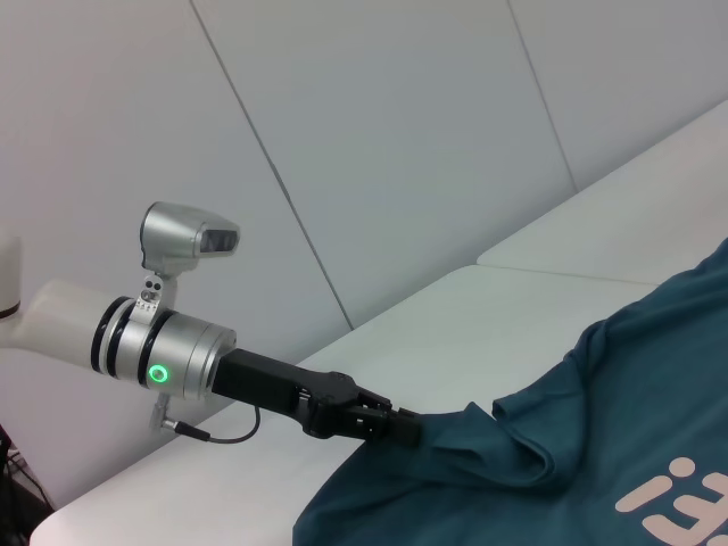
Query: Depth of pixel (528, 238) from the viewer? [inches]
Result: 34.7 in or so.
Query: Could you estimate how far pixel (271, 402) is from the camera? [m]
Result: I'd estimate 0.478 m.
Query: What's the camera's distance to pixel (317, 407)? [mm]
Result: The depth is 464 mm.
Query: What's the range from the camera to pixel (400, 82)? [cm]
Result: Roughly 84.9 cm.
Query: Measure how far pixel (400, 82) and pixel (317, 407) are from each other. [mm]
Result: Looks like 511 mm.
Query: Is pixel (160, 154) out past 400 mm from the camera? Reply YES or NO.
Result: YES
